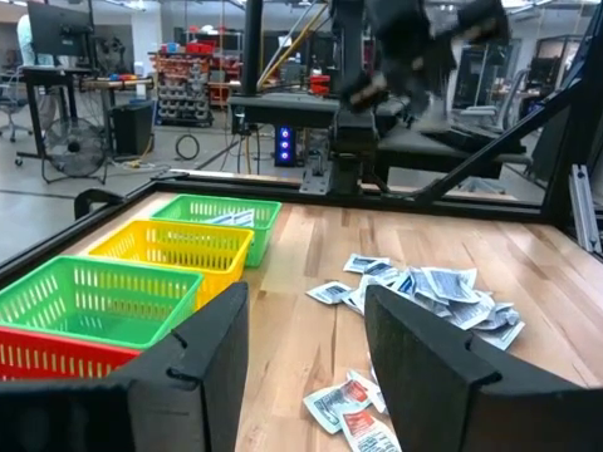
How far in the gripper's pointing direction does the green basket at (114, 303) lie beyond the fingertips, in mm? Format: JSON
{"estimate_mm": 251}

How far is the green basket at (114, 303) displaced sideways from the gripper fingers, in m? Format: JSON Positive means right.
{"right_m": -0.166}

